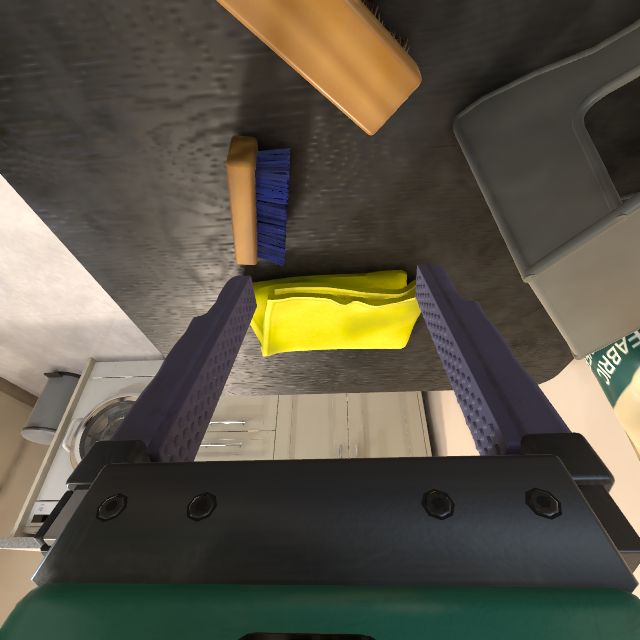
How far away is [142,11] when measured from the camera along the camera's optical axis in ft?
0.657

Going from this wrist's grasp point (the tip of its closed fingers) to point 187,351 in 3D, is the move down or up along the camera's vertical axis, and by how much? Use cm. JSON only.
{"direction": "down", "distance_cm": 2.6}

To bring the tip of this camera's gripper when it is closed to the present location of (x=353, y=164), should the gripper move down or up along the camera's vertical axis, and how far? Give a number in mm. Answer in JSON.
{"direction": "up", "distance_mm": 104}

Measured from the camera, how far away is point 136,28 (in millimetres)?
207

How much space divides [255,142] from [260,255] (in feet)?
0.297

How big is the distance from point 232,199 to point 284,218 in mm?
40

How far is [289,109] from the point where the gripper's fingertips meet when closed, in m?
0.150

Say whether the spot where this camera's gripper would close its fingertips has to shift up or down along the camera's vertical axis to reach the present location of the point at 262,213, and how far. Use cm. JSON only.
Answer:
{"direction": "up", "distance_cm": 6.6}

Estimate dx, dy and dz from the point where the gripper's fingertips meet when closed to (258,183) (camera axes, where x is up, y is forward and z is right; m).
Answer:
(0.081, 0.085, -0.050)

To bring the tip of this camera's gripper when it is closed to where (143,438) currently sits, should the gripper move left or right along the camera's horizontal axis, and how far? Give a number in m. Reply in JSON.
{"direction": "left", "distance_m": 0.048}

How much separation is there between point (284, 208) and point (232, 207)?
0.038 metres

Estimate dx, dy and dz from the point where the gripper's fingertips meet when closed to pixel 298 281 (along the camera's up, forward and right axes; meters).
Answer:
(0.024, 0.199, -0.029)

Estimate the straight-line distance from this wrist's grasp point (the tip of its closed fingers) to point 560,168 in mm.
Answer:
130

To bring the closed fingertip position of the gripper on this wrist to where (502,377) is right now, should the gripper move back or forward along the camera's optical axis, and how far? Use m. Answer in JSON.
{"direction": "back", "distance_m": 0.077}

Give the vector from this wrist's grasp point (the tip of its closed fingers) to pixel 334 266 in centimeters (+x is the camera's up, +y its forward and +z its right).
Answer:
(3.9, 19.8, 0.8)

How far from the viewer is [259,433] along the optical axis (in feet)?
5.444

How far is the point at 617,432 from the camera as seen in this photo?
0.497m

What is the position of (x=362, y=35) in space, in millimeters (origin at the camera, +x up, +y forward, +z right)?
(138, 172, 21)

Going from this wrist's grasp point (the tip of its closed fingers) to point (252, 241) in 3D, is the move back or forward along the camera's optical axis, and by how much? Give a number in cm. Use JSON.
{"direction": "forward", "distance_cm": 12.3}

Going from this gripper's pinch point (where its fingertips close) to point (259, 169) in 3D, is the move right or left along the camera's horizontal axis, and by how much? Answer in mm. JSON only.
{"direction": "left", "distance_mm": 50}
